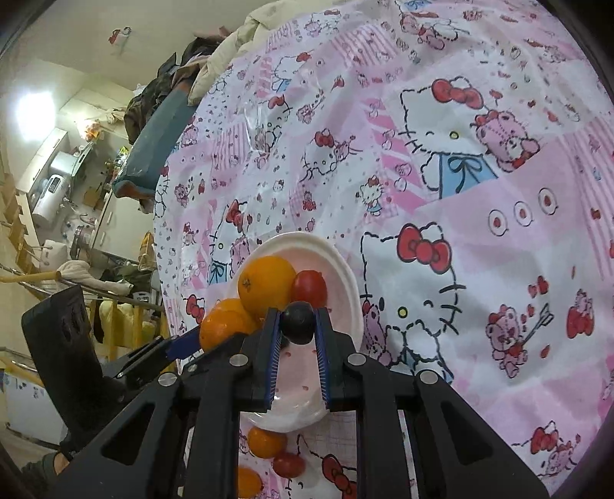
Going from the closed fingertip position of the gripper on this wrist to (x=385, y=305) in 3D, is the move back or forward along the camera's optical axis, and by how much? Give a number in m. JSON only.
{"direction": "forward", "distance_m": 0.030}

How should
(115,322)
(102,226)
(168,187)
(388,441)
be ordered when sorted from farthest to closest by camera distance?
1. (102,226)
2. (115,322)
3. (168,187)
4. (388,441)

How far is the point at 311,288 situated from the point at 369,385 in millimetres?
141

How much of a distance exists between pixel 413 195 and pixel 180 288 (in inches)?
14.65

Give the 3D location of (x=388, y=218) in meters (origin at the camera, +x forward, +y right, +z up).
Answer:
(0.178, 0.072, 0.029)

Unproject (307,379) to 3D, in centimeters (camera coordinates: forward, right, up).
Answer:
(19.8, 0.9, -11.4)

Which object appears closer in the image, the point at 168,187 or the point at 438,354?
the point at 438,354

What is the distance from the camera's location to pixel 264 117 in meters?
0.347

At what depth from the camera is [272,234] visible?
0.269 m

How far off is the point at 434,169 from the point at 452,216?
0.044m

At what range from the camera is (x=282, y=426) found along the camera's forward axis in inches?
6.57

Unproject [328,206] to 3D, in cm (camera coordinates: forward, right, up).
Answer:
(23.2, 3.1, 4.9)

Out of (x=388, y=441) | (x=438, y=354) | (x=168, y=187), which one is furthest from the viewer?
(x=168, y=187)

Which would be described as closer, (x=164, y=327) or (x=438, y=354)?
(x=438, y=354)

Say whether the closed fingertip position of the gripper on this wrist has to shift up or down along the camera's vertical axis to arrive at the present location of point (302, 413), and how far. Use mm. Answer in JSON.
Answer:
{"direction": "down", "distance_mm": 98}

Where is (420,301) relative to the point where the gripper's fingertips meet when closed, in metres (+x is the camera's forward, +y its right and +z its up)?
(0.013, 0.081, 0.006)

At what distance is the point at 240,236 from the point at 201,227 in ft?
0.436

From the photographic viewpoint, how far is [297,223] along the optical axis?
0.252 metres

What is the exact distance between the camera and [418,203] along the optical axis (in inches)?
6.41

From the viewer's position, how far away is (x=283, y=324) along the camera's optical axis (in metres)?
0.117

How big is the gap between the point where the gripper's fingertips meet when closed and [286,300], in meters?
0.090

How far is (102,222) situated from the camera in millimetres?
1807

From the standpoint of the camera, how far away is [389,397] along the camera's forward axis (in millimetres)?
57

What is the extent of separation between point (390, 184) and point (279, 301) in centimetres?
14.4

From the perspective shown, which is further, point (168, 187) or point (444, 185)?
point (168, 187)

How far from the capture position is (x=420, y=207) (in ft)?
0.528

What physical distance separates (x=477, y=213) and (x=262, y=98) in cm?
38.6
